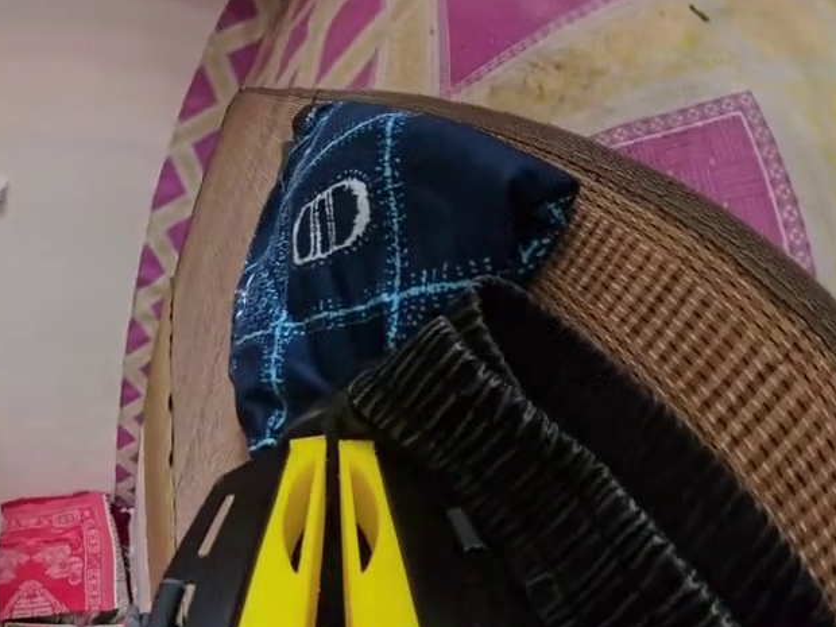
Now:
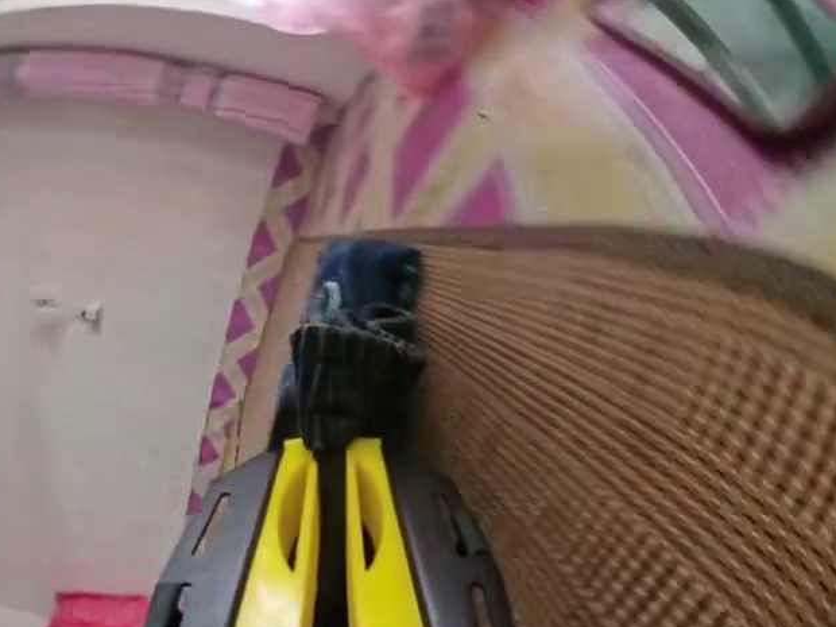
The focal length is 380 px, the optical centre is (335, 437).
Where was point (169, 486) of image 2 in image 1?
[99, 375]
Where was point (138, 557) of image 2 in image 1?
[75, 453]
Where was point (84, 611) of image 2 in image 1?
[31, 518]
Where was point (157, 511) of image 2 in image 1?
[89, 404]
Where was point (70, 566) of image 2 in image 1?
[7, 472]
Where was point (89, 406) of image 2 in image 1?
[3, 300]
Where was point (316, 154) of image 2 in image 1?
out of view
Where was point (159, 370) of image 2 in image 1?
[78, 249]
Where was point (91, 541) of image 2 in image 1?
[24, 443]
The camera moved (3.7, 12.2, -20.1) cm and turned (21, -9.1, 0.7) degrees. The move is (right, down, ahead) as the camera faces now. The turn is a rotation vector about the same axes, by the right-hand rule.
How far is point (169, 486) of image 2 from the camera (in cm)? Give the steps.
Same point in image 1: (99, 375)
Lens distortion: too large to triangulate
Depth by eye ~ 267.6 cm
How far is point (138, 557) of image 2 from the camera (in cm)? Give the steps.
Same point in image 1: (75, 453)
Lens distortion: too large to triangulate
Depth by eye ~ 297.0 cm
